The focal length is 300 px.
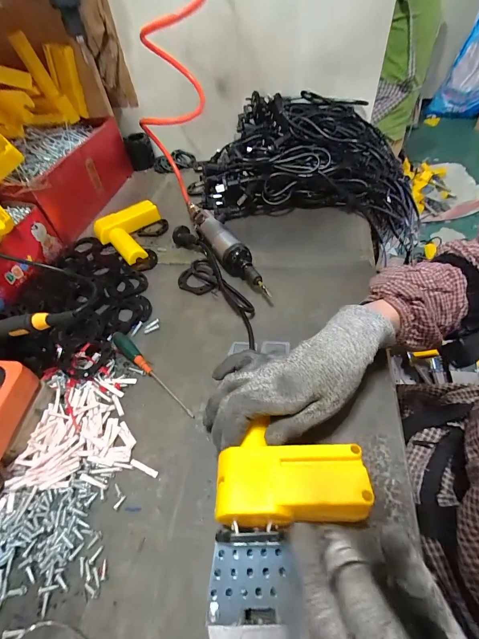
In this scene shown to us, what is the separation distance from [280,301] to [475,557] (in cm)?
30.6

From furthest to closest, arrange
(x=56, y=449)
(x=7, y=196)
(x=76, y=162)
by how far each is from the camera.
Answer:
(x=76, y=162) > (x=7, y=196) > (x=56, y=449)

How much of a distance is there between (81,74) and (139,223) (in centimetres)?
32.3

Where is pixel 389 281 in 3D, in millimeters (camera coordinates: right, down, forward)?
(146, -37, 294)

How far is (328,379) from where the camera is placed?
250 mm

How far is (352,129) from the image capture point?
1.918ft

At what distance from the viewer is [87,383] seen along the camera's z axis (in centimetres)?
34.6

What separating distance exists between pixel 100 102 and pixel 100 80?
0.039 metres

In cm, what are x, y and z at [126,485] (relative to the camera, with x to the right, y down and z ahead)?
(-10.5, 15.3, 28.1)

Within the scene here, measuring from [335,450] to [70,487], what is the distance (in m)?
0.243

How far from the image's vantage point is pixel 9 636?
221 mm

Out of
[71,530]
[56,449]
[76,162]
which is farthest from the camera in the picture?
[76,162]

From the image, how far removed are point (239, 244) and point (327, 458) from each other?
0.971ft

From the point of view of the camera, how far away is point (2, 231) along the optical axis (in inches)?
16.35

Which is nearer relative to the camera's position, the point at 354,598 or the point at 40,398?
the point at 354,598

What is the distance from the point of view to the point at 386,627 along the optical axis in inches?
5.34

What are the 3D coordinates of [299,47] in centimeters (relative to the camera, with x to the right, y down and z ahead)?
(9.4, -42.8, 47.8)

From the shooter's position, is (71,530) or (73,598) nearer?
(73,598)

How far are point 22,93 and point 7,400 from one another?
1.926 feet

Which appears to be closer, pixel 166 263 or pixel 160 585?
pixel 160 585

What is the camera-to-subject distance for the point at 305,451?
9.43 inches

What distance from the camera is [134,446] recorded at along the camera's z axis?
303 millimetres

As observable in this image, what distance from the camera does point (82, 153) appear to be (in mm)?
548
